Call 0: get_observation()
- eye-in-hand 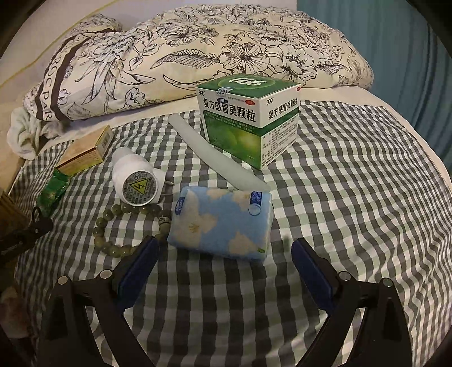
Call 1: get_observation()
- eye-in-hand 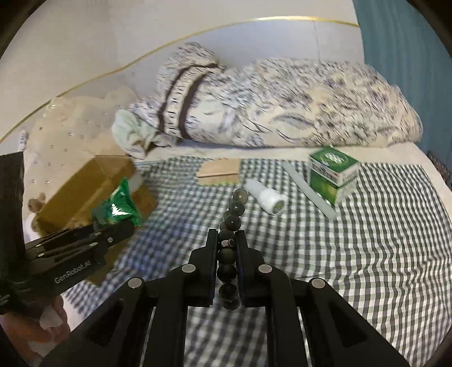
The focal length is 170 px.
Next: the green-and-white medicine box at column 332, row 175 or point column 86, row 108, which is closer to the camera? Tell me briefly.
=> Going with the green-and-white medicine box at column 332, row 175.
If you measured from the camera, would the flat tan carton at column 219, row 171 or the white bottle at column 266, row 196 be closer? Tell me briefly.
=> I'd say the white bottle.
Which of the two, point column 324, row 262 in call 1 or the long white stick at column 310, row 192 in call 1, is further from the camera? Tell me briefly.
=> the long white stick at column 310, row 192 in call 1
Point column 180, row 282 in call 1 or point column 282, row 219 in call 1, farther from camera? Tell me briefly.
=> Farther: point column 282, row 219 in call 1
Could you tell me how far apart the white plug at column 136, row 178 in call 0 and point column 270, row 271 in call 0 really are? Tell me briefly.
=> The distance is about 13.0 cm.
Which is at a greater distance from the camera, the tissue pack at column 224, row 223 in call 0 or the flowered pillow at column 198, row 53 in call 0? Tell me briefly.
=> The flowered pillow is the more distant one.
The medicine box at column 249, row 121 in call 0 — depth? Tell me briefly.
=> The camera is 14.4 cm from the medicine box at column 249, row 121 in call 0.
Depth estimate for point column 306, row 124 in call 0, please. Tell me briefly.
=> Point column 306, row 124 in call 0 sits about 22.5 cm away.
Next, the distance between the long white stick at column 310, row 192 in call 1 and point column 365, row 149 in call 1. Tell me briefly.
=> The distance is about 30.5 cm.
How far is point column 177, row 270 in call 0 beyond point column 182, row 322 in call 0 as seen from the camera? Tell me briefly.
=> 3.0 cm more distance.
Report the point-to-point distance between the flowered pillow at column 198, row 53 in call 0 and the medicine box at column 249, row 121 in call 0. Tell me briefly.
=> Somewhere around 25.1 cm.
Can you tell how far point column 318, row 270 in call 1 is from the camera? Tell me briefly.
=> Approximately 21.6 cm.
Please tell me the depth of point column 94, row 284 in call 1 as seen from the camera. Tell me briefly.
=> I'd estimate 23.7 cm.
